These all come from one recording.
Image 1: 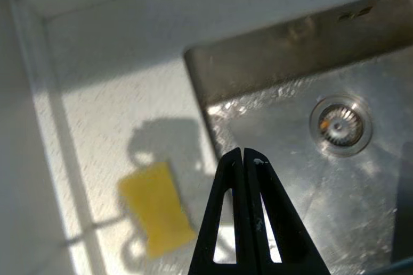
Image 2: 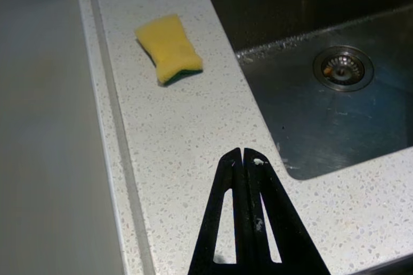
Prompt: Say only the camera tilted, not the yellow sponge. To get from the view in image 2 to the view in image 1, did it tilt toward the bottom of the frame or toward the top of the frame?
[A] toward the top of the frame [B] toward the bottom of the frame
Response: [A] toward the top of the frame

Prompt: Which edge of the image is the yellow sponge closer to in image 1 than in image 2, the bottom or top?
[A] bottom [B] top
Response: [A] bottom

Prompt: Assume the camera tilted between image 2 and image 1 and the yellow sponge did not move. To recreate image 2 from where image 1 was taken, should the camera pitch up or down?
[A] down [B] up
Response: [A] down

